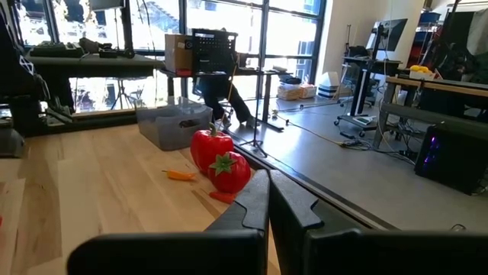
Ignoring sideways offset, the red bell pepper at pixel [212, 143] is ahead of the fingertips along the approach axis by 32 centimeters.
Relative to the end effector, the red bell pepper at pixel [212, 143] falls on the left.
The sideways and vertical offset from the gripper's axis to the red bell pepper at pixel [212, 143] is 8 centimeters left and 11 centimeters down.
